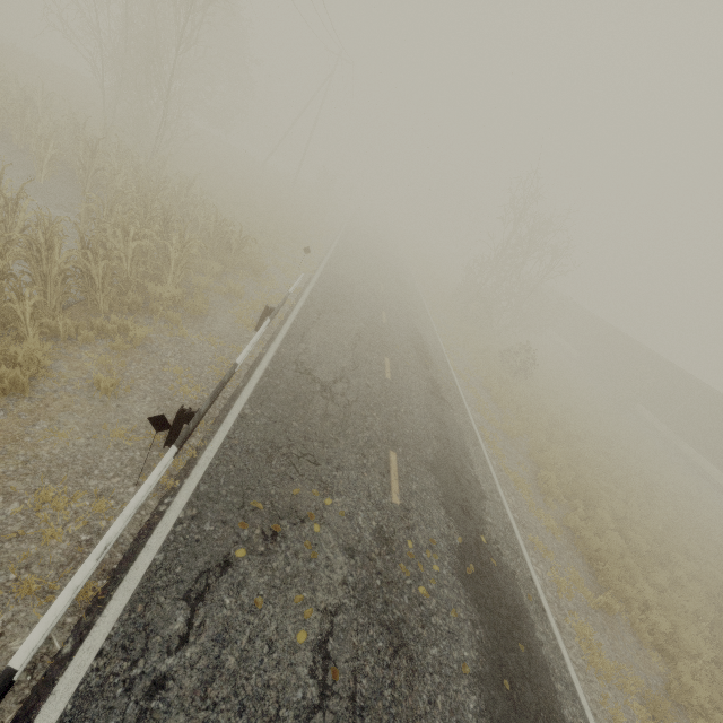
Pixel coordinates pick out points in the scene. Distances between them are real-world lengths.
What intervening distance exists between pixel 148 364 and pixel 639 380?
111 ft

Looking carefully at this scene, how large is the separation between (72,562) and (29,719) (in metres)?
1.39

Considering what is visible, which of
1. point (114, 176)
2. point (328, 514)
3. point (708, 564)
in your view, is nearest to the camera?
point (328, 514)

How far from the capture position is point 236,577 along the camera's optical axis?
4.69 meters

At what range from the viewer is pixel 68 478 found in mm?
4820

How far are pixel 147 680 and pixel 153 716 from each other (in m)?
0.30

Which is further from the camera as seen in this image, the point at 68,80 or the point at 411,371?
the point at 68,80

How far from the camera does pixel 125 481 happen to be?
5.17 metres

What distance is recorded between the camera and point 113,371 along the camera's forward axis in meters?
6.64

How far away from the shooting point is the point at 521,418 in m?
16.0

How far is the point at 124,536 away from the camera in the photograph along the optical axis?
15.0 feet

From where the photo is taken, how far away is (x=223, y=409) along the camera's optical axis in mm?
7188

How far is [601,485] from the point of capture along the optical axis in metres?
13.9

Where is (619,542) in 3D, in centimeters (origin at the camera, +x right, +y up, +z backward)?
(770, -541, -1078)

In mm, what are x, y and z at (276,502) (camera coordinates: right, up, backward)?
(-1393, -2296, -5902)

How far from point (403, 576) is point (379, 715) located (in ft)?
6.19

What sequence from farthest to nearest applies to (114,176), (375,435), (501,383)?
1. (501,383)
2. (114,176)
3. (375,435)

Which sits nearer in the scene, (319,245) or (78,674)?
(78,674)

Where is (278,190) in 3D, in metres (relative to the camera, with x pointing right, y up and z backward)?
(-6.82, 14.06, -29.70)

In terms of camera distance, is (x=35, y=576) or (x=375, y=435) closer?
(x=35, y=576)

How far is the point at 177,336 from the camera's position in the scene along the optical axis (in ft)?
27.6

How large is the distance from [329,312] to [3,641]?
38.4ft
